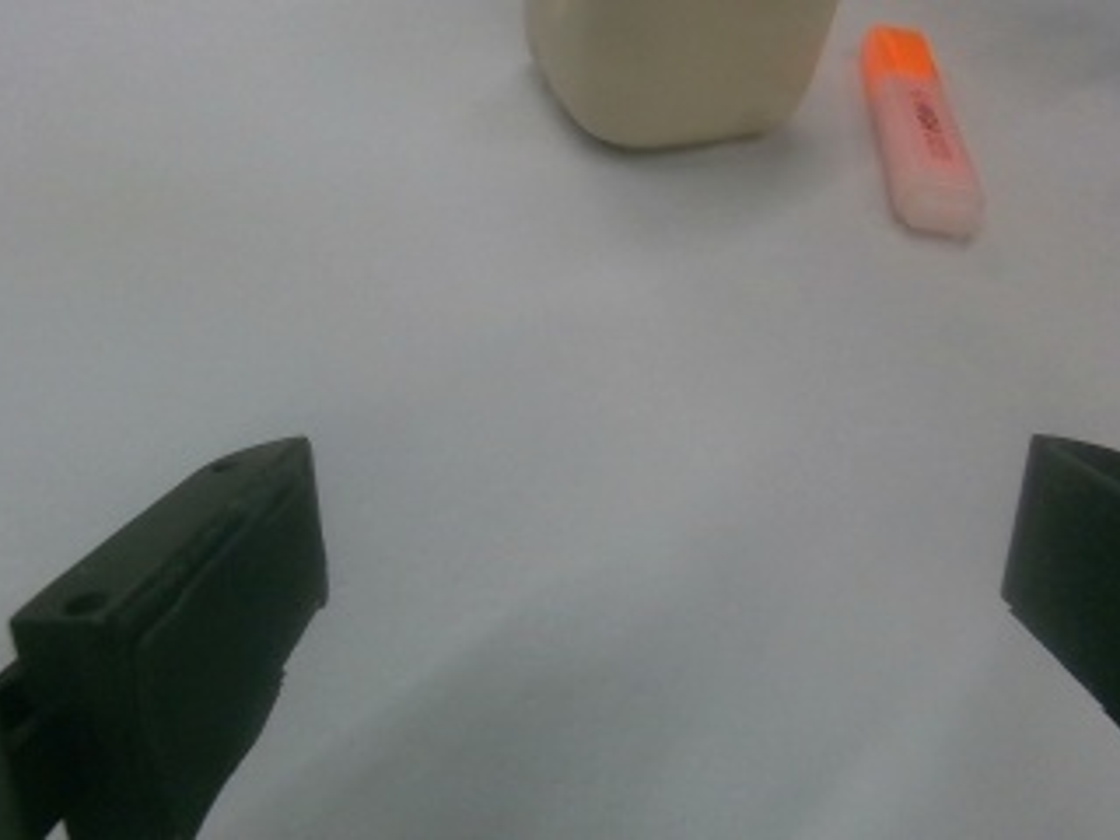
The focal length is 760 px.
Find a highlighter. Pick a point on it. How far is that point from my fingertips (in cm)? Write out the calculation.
Where the fingertips would meet: pixel (653, 471), depth ≈ 11.4 cm
Highlighter: pixel (918, 134), depth ≈ 24.1 cm
Forward = object depth - fingertip depth = 24.1 - 11.4 = 12.7 cm
Right of the fingertips ≈ 9.5 cm
Down from the fingertips ≈ -9.9 cm
Total distance = √(forward² + right² + down²) = √(12.7² + 9.5² + (-9.9)²) = 18.7 cm
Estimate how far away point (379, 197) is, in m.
0.217
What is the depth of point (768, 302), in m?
0.204
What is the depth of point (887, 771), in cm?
13.0
